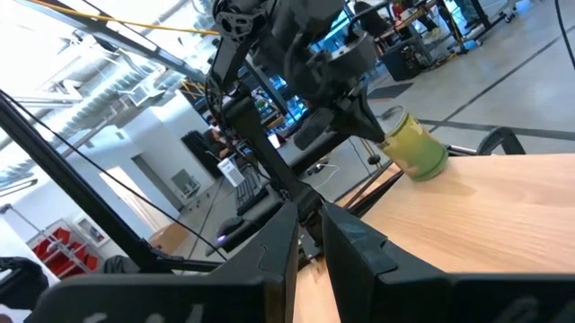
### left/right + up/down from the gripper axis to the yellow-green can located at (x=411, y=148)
0.167 m right / 0.068 m down

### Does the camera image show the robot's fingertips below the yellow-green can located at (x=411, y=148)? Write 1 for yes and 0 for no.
1

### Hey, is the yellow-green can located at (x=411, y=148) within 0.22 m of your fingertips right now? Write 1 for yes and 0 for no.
0

